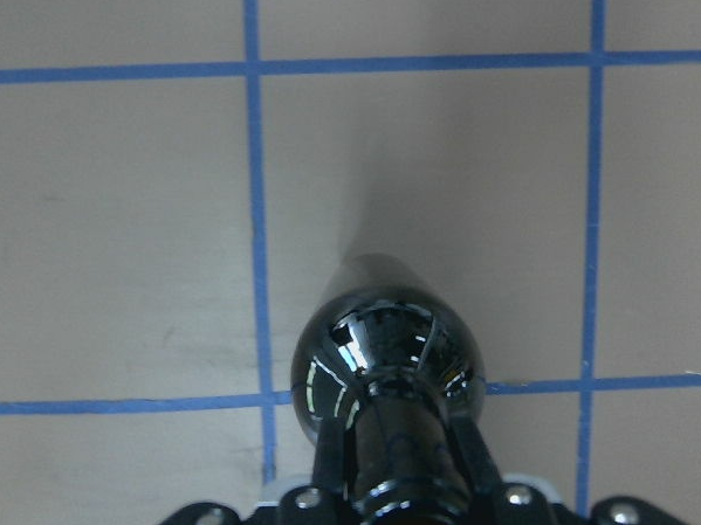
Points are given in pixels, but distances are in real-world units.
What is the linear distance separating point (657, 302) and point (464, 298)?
0.14m

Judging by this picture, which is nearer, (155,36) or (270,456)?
(155,36)

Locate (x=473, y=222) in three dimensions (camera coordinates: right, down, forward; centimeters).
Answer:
(8.9, -2.9, 39.0)

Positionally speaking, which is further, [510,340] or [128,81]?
[510,340]

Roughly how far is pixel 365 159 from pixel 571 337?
0.20 meters

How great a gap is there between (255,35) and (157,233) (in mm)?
154

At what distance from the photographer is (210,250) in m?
0.39

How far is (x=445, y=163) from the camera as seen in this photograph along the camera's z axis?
1.258ft

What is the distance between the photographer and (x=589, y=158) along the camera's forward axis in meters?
0.39

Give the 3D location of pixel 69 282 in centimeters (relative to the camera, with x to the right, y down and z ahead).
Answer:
(-20.2, 1.4, 39.1)

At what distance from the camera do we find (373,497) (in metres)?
0.11

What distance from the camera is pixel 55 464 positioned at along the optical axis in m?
0.41

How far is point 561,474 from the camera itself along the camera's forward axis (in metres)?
0.42

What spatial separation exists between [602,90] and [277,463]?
1.184ft

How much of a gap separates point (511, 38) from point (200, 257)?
0.879 ft

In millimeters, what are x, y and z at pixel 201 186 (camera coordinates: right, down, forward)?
(-105, -54, 383)

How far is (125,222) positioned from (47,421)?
16.2cm

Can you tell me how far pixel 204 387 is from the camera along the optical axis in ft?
1.32

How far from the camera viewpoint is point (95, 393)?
1.320 feet

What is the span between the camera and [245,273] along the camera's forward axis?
1.286ft

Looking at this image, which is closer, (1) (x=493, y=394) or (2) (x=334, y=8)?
(2) (x=334, y=8)
